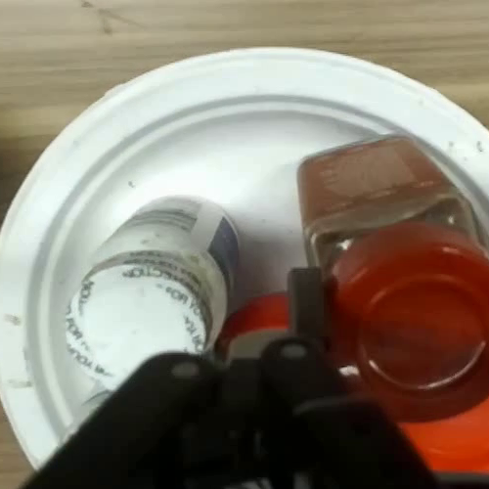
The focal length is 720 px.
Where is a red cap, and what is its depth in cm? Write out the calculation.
Location: (425, 302)
Edges: (425, 223), (425, 421)
Size in the image = 421 - 223 = 198 px
Real size ≈ 4.4 cm
Distance = focal length · real size / size in the image = 720 · 4.4 / 198 = 16.0 cm
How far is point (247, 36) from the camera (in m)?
0.262
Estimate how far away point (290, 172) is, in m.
0.270
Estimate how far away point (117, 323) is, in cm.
19.7
